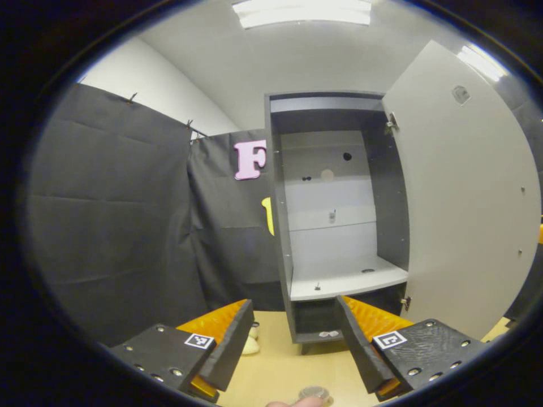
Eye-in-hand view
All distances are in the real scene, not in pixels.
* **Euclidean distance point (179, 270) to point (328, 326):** 31.8 in.
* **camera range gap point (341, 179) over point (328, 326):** 7.5 in.
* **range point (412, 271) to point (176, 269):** 41.4 in.
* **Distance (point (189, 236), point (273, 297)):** 25.0 in.
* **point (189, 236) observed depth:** 38.5 in.
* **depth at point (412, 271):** 13.3 in.
